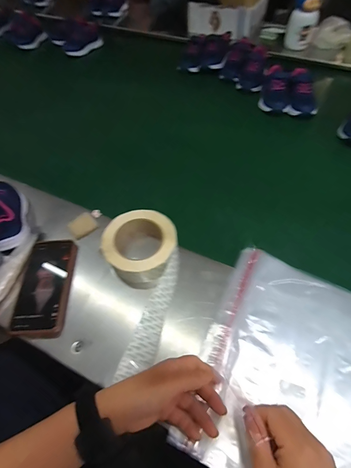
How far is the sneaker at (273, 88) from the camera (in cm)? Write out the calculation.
Edge pixels: (280, 65), (269, 112)
True size parallel to the image plane: about 13.0 cm
Apparent size = sqrt((280 - 269)^2 + (112 - 65)^2) = 48 px
Focal length: about 270 px
Distance from the camera = focal length * true size / apparent size = 270 * 13.0 / 48 = 73.1 cm
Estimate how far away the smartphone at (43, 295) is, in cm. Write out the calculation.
Edge pixels: (52, 240), (34, 339)
True size parallel to the image plane: about 16.1 cm
Apparent size = sqrt((52 - 34)^2 + (339 - 240)^2) = 101 px
Distance from the camera = focal length * true size / apparent size = 270 * 16.1 / 101 = 43.0 cm
